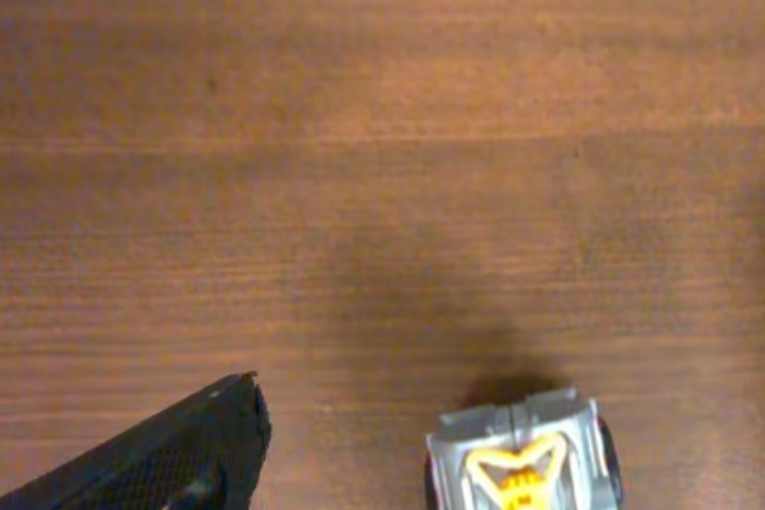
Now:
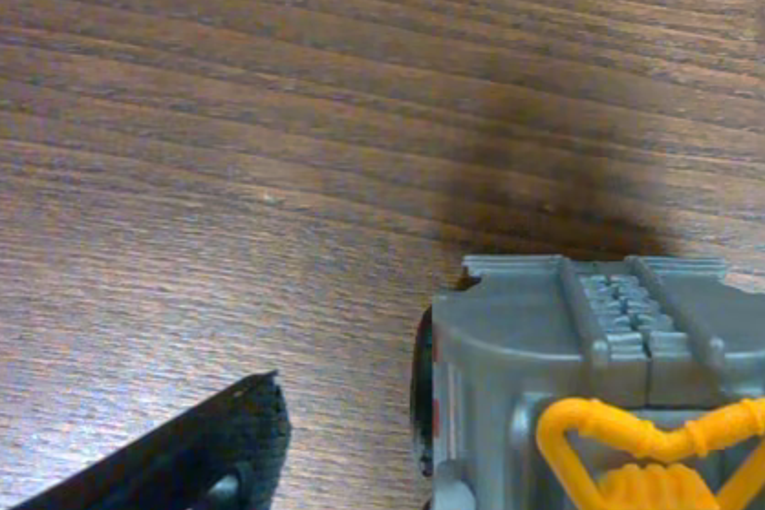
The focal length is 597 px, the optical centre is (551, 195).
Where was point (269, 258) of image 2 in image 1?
[333, 447]
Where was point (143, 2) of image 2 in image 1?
[250, 314]
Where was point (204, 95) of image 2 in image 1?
[286, 358]
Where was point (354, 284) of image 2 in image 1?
[384, 453]
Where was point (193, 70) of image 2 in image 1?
[279, 345]
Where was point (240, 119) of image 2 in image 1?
[308, 367]
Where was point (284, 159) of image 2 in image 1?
[335, 385]
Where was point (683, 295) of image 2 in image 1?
[544, 407]
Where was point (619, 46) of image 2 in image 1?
[511, 281]
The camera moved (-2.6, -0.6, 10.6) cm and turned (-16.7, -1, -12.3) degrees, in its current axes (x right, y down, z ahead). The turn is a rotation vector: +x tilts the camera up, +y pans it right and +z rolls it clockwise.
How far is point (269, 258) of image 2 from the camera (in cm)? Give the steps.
In image 1: (333, 447)
Lens distortion: small
Corrected for the turn = (333, 447) rotated by (16.7, 1, 12.3) degrees = (331, 214)
Parallax in x = 331 - 269 = 62 px
Pixels from centre = 331 - 551 = -220 px
Depth = (focal length * move right - pixels from centre * move ahead) / parallax = (597 * (-2.6) - (-220) * 10.6) / 62 = (-1552.2 - (-2332)) / 62 = 779.8 / 62 = 12.6 cm
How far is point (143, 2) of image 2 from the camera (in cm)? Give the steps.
In image 1: (250, 314)
Lens distortion: small
Corrected for the turn = (250, 314) rotated by (16.7, 1, 12.3) degrees = (263, 74)
Parallax in x = 263 - 143 = 120 px
Pixels from centre = 263 - 551 = -288 px
Depth = (focal length * move right - pixels from centre * move ahead) / parallax = (597 * (-2.6) - (-288) * 10.6) / 120 = (-1552.2 - (-3052.8)) / 120 = 1500.6 / 120 = 12.5 cm
